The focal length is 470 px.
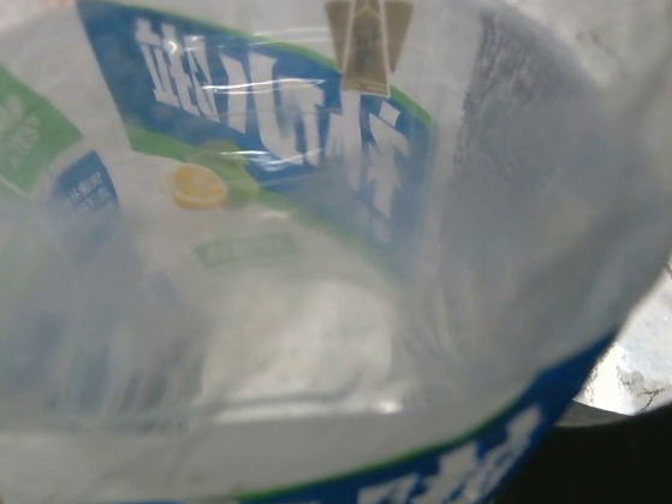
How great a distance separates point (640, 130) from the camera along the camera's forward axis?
1.138 feet

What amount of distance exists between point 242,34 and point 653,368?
341mm

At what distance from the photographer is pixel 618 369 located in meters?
0.201

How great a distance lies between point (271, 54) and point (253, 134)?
0.066 meters

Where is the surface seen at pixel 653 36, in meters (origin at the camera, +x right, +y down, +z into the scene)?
(0.248, -0.168, 0.374)

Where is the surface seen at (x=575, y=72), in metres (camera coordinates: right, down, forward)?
(0.182, -0.137, 0.364)

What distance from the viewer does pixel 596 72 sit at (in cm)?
36.6

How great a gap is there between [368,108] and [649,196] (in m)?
0.205

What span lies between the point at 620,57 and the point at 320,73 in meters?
0.234

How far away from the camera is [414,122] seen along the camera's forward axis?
0.363m

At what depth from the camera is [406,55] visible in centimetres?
37.4

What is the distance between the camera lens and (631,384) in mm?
197

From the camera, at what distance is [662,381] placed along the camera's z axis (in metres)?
0.195

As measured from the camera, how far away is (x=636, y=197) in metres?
0.320

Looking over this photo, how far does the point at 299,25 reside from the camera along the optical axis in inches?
14.55

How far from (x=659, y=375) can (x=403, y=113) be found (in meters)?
0.245

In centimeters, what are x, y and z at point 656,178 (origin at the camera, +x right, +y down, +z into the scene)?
(21.9, -5.0, 32.5)
